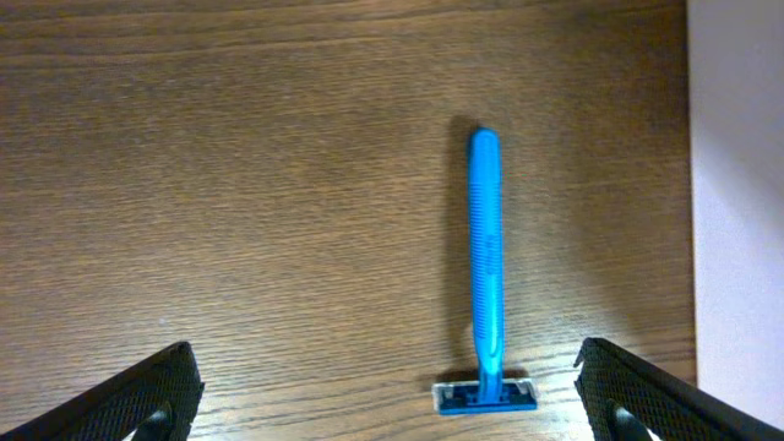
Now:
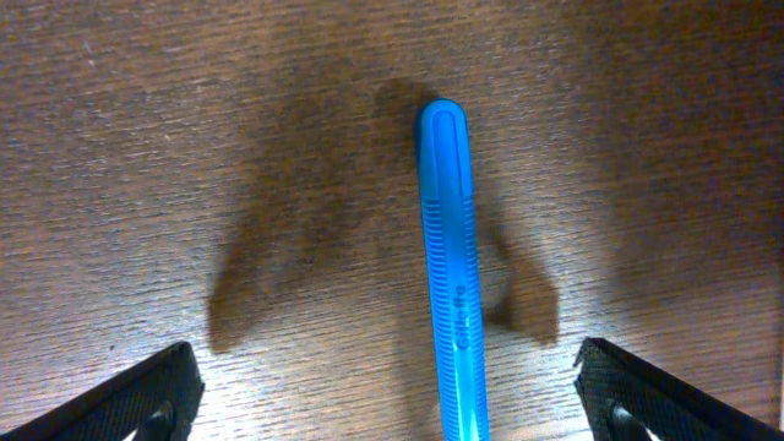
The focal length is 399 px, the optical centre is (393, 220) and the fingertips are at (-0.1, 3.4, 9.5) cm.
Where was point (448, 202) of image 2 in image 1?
[487, 185]
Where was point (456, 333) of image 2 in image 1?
[486, 264]
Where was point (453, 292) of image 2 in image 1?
[485, 238]
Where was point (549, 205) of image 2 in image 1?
[544, 195]
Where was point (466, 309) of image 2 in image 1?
[493, 249]
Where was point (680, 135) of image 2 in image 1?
[622, 158]
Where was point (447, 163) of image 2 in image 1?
[487, 163]
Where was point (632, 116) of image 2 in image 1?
[593, 145]
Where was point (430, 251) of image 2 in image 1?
[472, 214]
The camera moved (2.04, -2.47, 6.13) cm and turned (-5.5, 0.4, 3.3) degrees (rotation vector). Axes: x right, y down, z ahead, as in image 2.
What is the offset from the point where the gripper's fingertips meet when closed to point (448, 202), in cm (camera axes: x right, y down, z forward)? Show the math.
Match in image 1: (487, 185)
Lens distortion: small
With the camera's turn undone = (487, 185) rotated by (5.5, -0.4, -3.3) degrees = (482, 141)
Parallax in y = 141 - 202 = -61 px
Pixels from centre = 141 - 220 = -79 px
Depth = (focal length * move down - pixels from centre * move ahead) / parallax = (399 * (-2.47) - (-79) * 6.13) / (-61) = (-985.53 - (-484.27)) / (-61) = -501.26 / (-61) = 8.2 cm
Right of the camera = (x - centre x) * depth / focal length = (448 - 393) * 8.2 / 399 = 1.1 cm
Down from the camera = (y - centre y) * depth / focal length = (202 - 220) * 8.2 / 399 = -0.4 cm
From the fingertips = (right, down, depth) - fingertips = (1.1, -0.4, 8.2) - (-0.1, 3.4, 9.5) = (1.2, -3.8, -1.3) cm
Would the fingertips close on that exact spot? no
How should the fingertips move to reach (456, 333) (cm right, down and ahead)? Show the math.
Match in image 1: (486, 264)
Lens distortion: small
With the camera's turn undone = (486, 264) rotated by (5.5, -0.4, -3.3) degrees = (484, 220)
Parallax in y = 220 - 333 = -113 px
Pixels from centre = 220 - 220 = 0 px
Depth = (focal length * move down - pixels from centre * move ahead) / parallax = (399 * (-2.47) - 0 * 6.13) / (-113) = (-985.53 - 0) / (-113) = -985.53 / (-113) = 8.7 cm
Right of the camera = (x - centre x) * depth / focal length = (456 - 393) * 8.7 / 399 = 1.4 cm
Down from the camera = (y - centre y) * depth / focal length = (333 - 220) * 8.7 / 399 = 2.5 cm
From the fingertips = (right, down, depth) - fingertips = (1.4, 2.5, 8.7) - (-0.1, 3.4, 9.5) = (1.5, -0.9, -0.8) cm
Would the fingertips close on that exact spot? maybe
